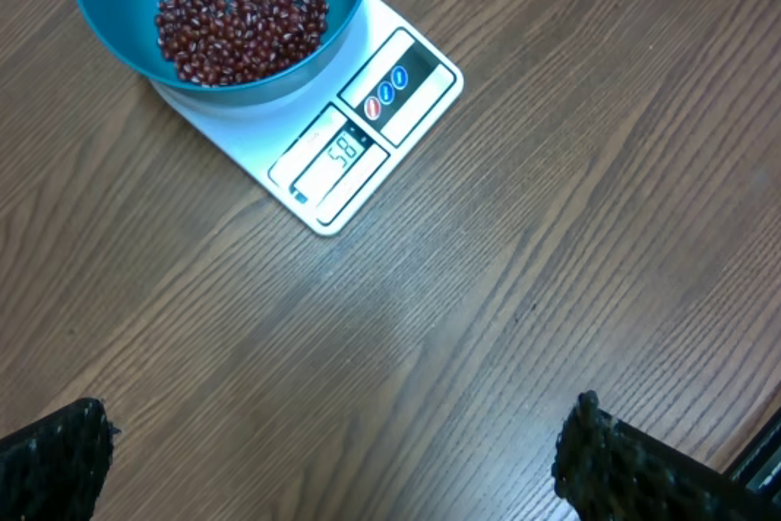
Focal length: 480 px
> Can you confirm the blue bowl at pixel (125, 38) lies to the right of the end effector? Yes or no?
no
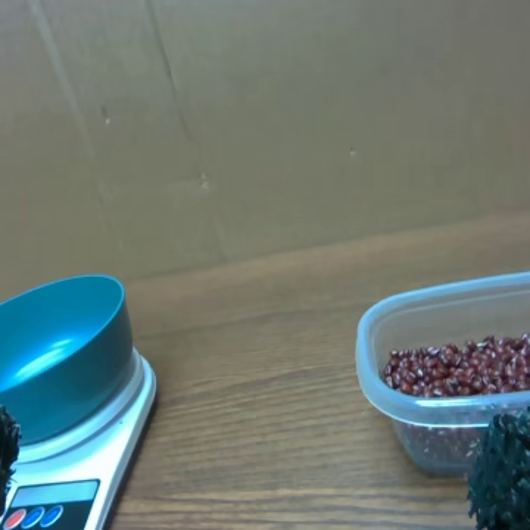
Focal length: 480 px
> Can you confirm the white scale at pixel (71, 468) lies to the right of the end effector? Yes or no?
no
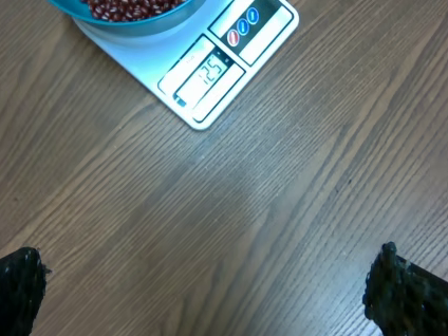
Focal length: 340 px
> Can you confirm the white scale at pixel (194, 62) lies to the right of the end effector? Yes or no?
no
